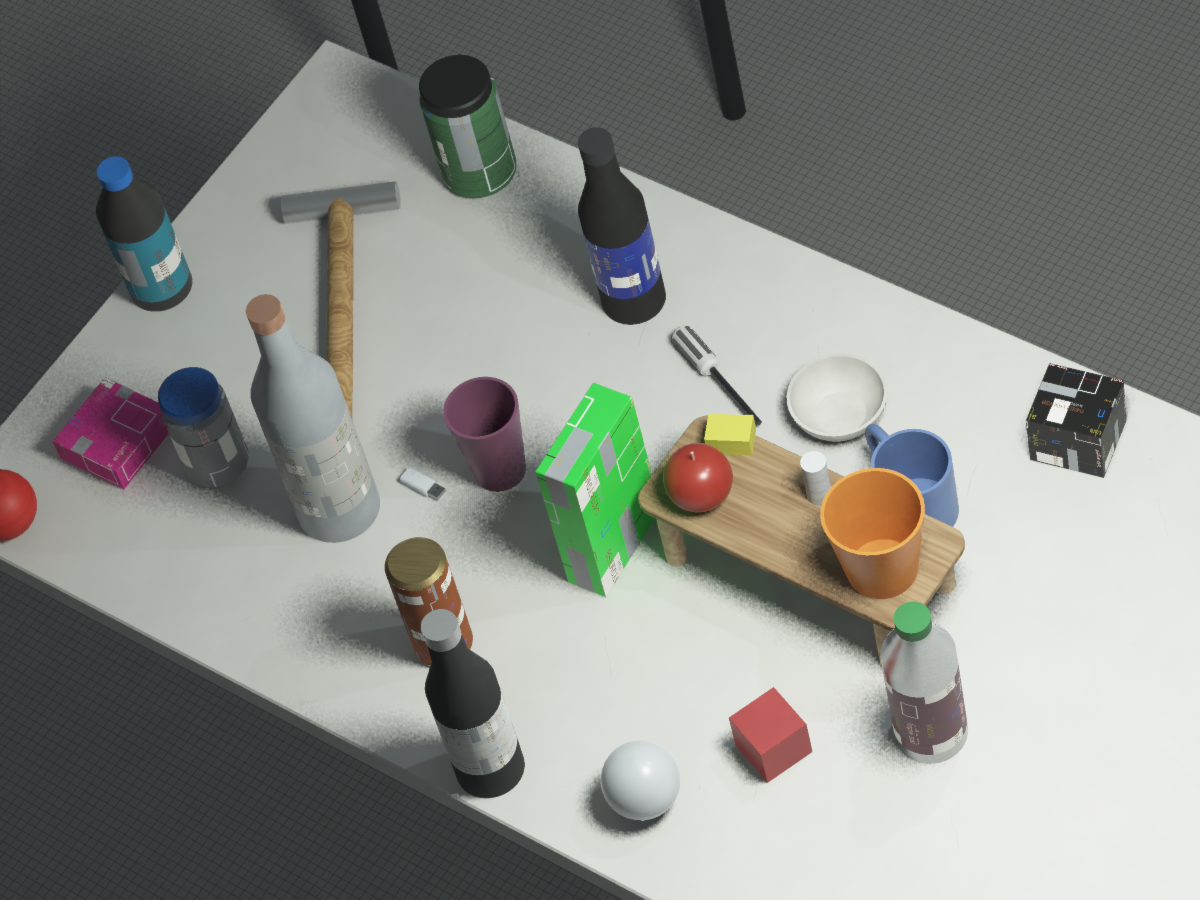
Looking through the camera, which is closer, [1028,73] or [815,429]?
[815,429]

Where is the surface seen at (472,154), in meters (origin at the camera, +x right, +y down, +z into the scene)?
(-0.118, -0.274, 3.573)

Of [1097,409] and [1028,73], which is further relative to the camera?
[1028,73]

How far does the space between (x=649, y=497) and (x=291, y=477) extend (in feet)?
1.038

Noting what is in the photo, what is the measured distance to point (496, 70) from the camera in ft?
15.026

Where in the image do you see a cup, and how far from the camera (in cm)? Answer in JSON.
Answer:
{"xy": [875, 530], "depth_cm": 323.4}

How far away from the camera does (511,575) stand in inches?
133.27

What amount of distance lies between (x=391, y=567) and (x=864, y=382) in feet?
1.565

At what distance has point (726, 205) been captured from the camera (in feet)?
14.468

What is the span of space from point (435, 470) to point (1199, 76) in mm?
1339

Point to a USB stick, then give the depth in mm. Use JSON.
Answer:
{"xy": [422, 483], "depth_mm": 3445}

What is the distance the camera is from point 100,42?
470.5 cm

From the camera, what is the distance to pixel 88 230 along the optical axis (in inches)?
178.64

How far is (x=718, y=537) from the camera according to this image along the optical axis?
3.274 metres

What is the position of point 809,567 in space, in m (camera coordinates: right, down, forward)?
(0.177, 0.099, 3.243)

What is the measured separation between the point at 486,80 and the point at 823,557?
0.596 meters

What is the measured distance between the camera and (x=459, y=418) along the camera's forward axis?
340.6 cm

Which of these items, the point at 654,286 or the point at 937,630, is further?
the point at 654,286

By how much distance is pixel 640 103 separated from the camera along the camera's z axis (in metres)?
4.516
